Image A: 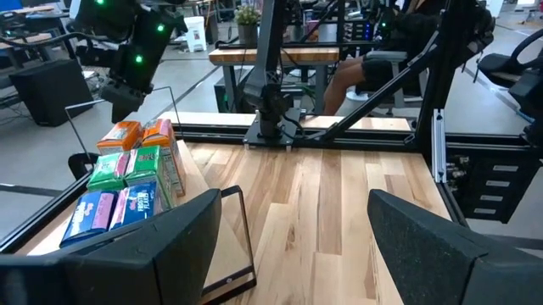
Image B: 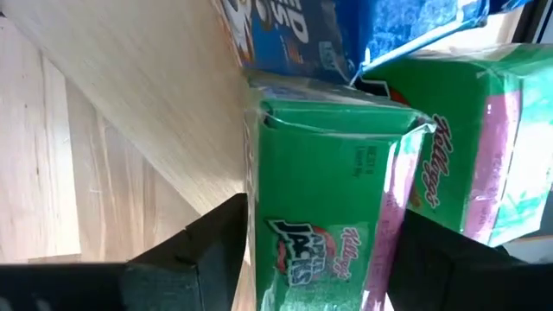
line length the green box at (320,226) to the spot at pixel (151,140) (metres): 0.132
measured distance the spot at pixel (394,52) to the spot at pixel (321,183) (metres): 0.034
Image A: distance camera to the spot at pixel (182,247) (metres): 0.070
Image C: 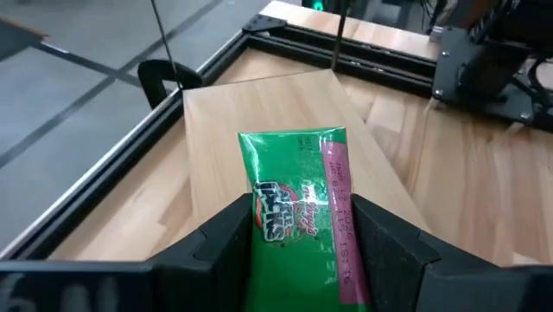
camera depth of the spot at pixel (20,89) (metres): 1.717
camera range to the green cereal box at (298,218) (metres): 0.086
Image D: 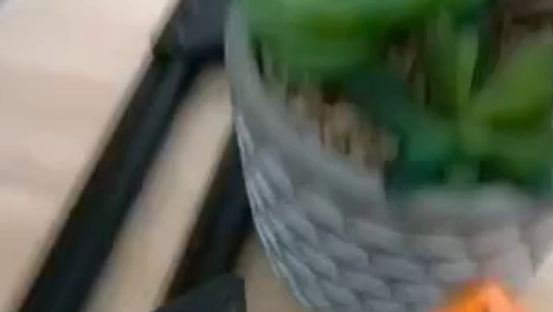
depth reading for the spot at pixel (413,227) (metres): 0.153
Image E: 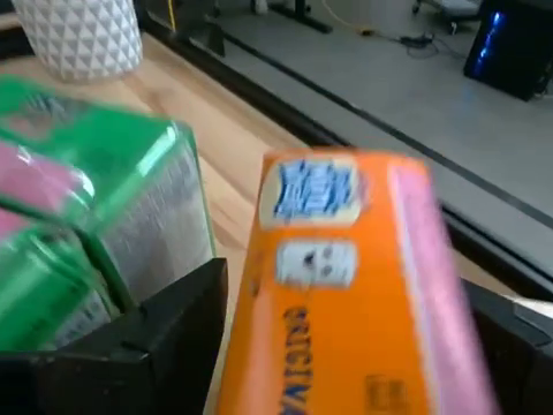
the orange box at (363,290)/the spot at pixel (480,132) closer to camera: orange box at (363,290)
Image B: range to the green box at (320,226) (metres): 0.070
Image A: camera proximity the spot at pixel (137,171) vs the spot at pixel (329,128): spot at pixel (137,171)
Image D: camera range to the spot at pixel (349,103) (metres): 0.161
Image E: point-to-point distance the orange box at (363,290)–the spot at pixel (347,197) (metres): 0.022
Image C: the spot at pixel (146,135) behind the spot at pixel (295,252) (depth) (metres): 0.242
